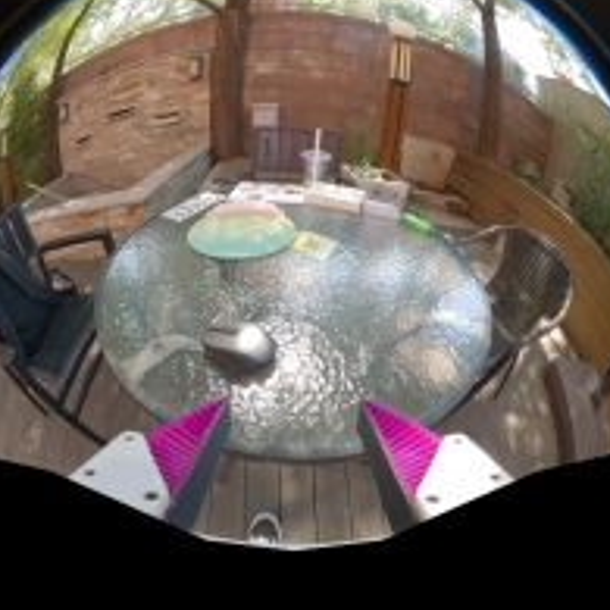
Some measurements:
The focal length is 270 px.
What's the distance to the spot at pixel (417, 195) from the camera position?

Looks like 291.6 centimeters.

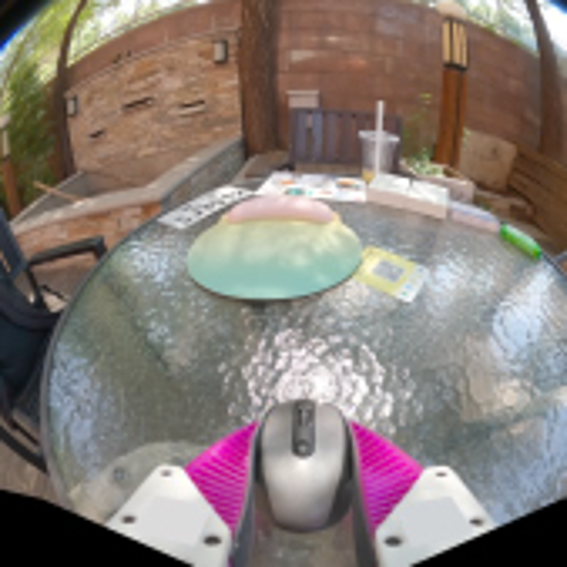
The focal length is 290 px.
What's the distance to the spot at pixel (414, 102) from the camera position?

Looks like 265.3 centimeters.

